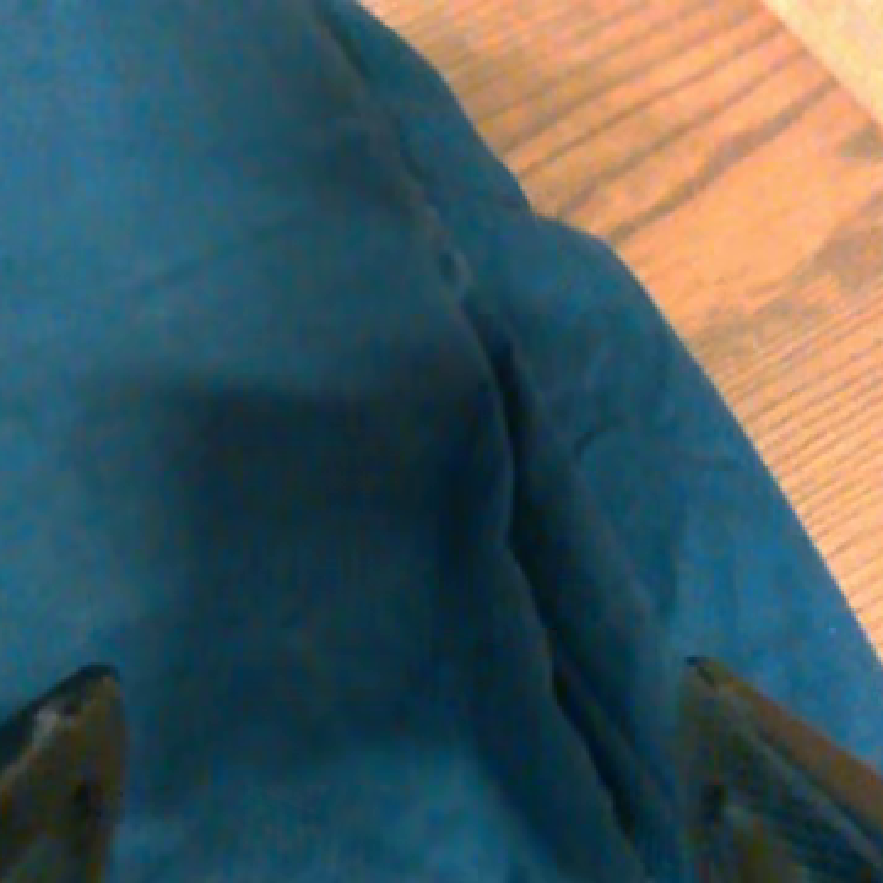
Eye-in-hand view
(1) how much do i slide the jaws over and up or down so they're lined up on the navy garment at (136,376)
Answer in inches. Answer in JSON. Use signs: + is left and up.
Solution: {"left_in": 1.9, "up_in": 0.8}
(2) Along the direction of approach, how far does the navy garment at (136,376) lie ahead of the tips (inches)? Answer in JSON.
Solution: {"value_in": 2.6}
